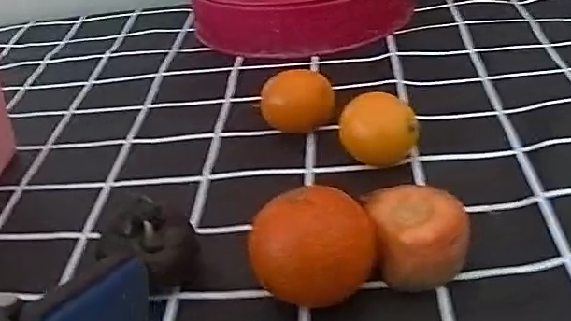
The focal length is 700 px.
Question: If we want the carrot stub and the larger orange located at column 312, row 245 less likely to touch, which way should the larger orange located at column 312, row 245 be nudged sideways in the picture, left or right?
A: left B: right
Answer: A

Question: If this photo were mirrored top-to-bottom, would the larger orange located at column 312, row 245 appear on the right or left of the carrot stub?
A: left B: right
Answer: A

